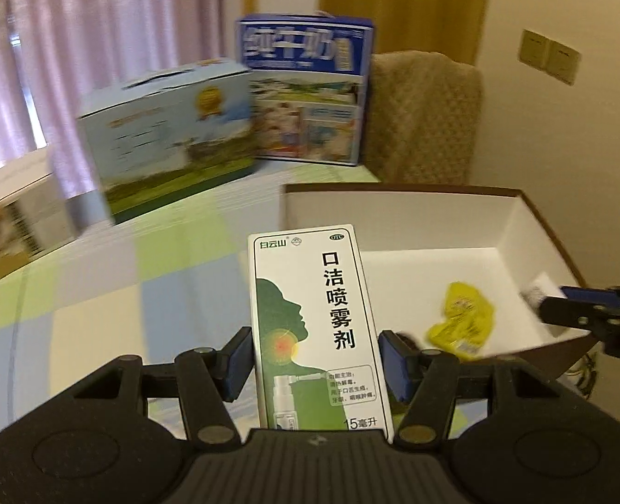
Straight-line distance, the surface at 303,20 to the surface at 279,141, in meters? 0.235 meters.
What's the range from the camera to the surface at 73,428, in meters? 0.052 meters.
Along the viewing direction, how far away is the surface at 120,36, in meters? 1.007 meters.
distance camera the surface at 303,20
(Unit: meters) 0.466 meters.
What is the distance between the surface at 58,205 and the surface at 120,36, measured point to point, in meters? 1.025 meters.
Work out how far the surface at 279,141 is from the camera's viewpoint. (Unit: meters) 0.628 meters.
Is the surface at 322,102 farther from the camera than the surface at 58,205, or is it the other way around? The surface at 322,102.
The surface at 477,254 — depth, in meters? 0.493 meters.
